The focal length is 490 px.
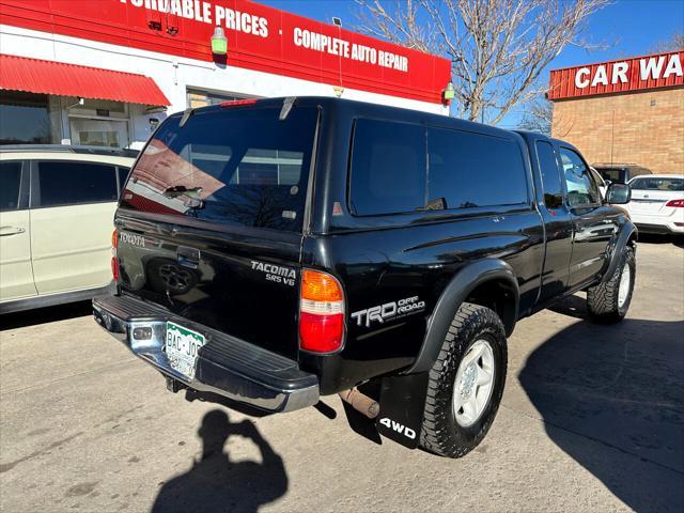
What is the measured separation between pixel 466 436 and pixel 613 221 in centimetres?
330

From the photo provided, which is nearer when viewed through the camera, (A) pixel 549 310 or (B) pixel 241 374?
(B) pixel 241 374

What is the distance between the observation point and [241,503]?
2.50 metres

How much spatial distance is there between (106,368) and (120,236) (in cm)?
154

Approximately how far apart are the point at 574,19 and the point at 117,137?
18.7 meters

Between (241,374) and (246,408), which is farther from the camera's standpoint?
(246,408)

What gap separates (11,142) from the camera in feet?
28.6

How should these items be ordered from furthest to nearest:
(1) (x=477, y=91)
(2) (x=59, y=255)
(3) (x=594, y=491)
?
1. (1) (x=477, y=91)
2. (2) (x=59, y=255)
3. (3) (x=594, y=491)

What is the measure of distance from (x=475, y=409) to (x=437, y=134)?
1684 mm

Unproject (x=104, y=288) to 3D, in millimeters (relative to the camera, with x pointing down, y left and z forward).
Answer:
(331, 2494, 5191)

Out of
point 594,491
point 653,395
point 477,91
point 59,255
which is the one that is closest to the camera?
point 594,491

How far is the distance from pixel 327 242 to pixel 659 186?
12.0m

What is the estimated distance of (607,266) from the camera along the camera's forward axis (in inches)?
197

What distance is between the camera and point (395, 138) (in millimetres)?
2588

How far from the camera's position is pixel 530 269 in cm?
360

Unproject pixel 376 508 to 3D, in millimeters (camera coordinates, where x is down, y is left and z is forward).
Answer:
(1262, -174, 2480)

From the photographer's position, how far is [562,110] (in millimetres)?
23828

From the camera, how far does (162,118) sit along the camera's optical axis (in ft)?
32.0

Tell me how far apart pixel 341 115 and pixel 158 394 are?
2553 mm

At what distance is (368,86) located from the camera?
13633 millimetres

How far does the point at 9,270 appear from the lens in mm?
4621

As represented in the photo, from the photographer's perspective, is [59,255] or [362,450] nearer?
[362,450]

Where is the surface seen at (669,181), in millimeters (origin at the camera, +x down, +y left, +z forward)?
(-1739, -7560, 11422)
